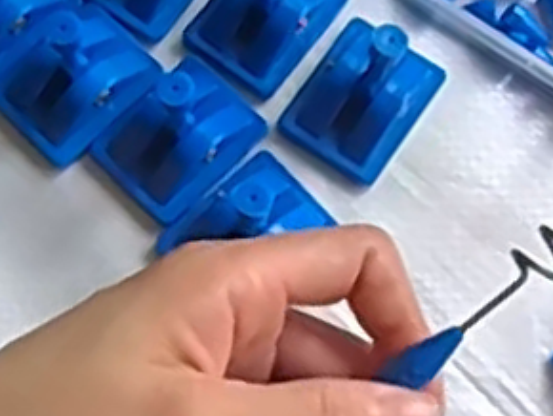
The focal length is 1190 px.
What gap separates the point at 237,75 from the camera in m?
0.36

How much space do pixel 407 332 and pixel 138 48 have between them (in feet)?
0.42

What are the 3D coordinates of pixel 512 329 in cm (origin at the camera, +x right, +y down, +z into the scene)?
(6.6, 3.4, 34.8)

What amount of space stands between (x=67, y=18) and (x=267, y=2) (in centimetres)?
6.1

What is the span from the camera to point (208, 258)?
10.94 inches

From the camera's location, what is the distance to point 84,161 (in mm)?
353

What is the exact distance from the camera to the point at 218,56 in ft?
1.18

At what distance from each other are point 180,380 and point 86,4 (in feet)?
0.50

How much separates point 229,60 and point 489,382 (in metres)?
0.12

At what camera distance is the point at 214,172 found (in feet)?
1.14

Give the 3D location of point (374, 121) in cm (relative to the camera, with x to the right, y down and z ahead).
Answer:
(2.8, -2.5, 35.1)

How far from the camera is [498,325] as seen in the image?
347mm

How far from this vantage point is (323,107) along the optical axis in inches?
13.97

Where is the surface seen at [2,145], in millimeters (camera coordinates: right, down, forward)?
(-82, -18, 351)

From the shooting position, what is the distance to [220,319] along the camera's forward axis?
272 mm

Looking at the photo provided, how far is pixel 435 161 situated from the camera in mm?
367

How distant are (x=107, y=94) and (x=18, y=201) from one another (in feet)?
0.14
